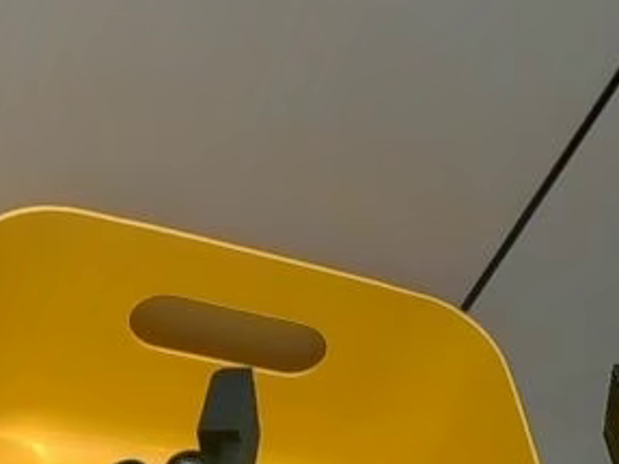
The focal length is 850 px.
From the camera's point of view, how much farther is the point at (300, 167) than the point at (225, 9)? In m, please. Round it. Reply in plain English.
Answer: Close to 0.04 meters.
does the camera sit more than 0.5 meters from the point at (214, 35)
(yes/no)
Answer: no
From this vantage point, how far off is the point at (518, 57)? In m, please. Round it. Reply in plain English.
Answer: It's roughly 0.28 meters from the lens.
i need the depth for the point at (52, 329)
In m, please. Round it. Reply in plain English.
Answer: The camera is 0.33 meters from the point at (52, 329).
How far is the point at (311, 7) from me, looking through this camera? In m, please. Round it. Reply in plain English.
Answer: It's 0.27 meters away.
